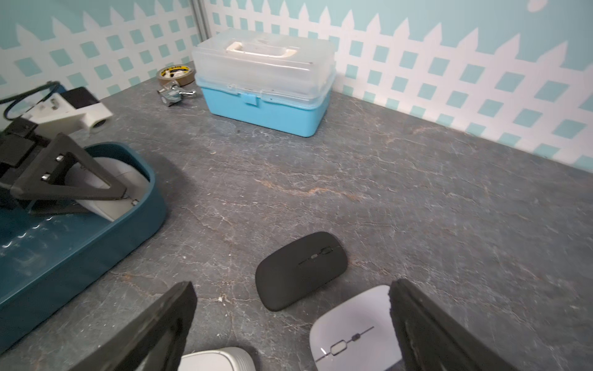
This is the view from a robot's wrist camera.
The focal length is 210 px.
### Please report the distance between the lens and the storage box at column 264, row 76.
~14.3 in

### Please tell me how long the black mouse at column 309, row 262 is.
~4.3 in

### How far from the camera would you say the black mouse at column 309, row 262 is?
~9.3 in

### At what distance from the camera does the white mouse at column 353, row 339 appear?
~7.5 in

